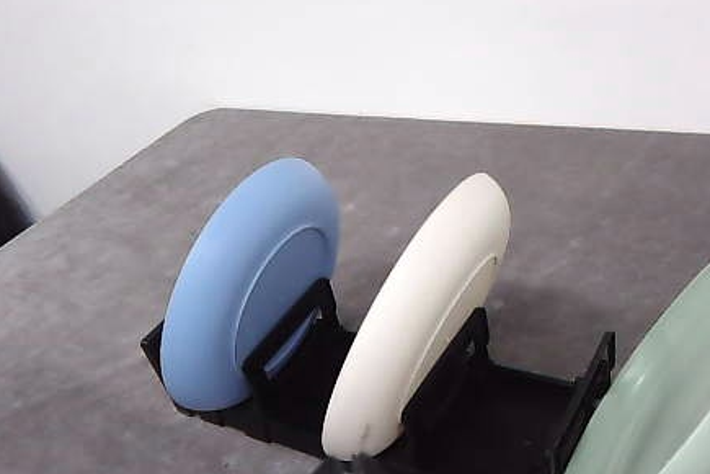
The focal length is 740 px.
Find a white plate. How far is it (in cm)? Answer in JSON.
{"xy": [441, 277], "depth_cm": 37.4}
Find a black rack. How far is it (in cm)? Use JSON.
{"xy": [485, 445], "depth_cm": 49.5}
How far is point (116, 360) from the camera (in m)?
0.694
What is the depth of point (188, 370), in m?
0.486
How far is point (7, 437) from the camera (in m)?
0.648
